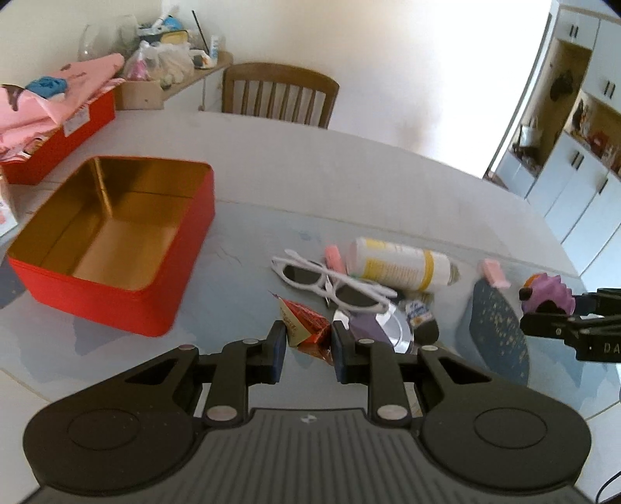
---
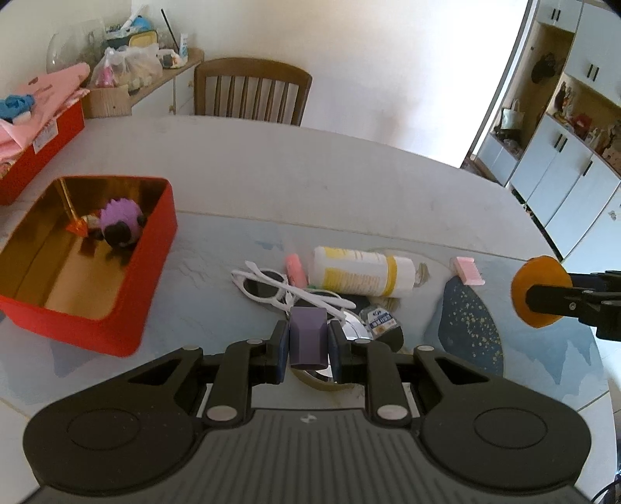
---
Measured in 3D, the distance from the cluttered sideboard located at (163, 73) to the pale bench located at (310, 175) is 670mm.
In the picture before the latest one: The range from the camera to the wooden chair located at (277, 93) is 1025mm.
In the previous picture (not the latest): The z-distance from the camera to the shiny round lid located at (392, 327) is 241mm.
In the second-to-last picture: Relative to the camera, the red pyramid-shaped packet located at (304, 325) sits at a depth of 146mm.
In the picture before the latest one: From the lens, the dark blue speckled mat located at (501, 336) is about 283mm away.
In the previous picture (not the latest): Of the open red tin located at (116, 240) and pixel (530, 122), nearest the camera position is the open red tin located at (116, 240).
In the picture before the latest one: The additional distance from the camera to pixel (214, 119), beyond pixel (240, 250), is 224mm.
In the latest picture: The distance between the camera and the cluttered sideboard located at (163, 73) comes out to 682mm.
